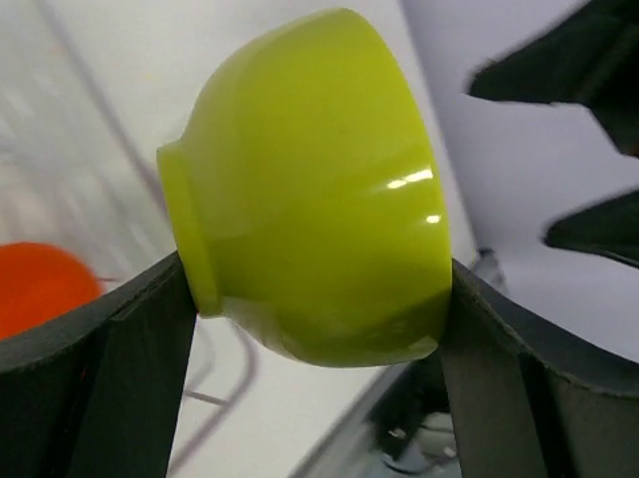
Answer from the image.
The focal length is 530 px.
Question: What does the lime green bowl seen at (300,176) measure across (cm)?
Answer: 6.2 cm

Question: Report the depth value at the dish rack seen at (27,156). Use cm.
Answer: 34.1 cm

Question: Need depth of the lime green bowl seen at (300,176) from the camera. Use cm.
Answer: 11.0 cm

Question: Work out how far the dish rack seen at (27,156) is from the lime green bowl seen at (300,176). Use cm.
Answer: 30.5 cm

